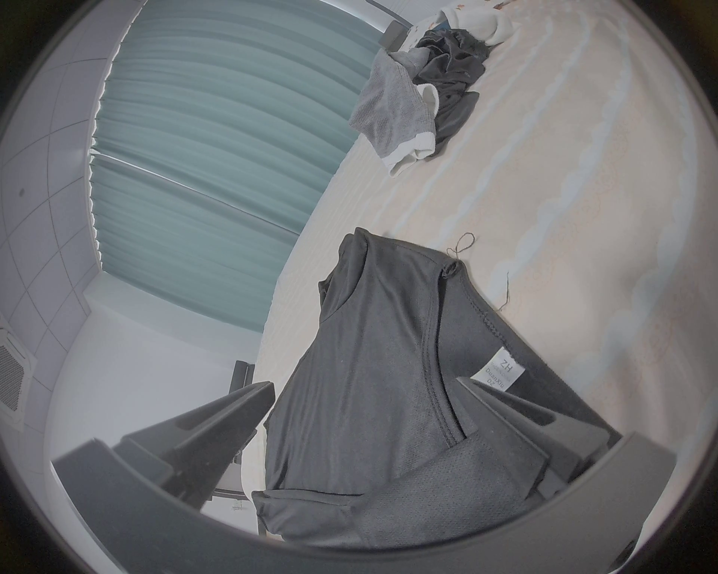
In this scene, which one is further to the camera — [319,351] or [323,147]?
[323,147]

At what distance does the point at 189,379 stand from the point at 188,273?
47.99 inches

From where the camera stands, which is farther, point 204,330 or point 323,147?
point 204,330

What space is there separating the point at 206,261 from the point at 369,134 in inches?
83.79

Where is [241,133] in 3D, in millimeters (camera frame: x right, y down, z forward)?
(-845, -1112, 1037)

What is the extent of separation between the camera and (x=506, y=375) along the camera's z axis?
0.089m

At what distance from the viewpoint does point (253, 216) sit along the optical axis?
1511 mm

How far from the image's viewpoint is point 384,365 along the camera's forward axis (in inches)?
6.86

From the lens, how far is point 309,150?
1.240 m

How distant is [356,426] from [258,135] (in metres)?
1.698

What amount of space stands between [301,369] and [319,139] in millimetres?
1506

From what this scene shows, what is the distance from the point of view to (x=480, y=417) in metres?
0.063

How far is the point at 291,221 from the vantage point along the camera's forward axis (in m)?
1.607

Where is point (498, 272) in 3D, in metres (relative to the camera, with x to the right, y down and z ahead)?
(0.097, -0.010, 0.117)

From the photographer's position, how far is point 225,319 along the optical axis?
230.9 centimetres

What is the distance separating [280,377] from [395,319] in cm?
44.6

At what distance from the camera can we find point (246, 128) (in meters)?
1.027

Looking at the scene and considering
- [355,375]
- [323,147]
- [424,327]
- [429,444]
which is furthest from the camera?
[323,147]

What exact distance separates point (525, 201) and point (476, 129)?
0.141 meters

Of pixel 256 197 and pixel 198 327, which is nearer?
pixel 256 197

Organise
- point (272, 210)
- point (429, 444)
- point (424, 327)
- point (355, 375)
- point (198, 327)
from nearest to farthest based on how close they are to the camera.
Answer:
point (429, 444), point (424, 327), point (355, 375), point (272, 210), point (198, 327)

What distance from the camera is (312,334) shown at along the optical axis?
0.378m

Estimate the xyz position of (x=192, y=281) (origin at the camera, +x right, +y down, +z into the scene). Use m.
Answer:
(-1.886, -0.068, 1.799)
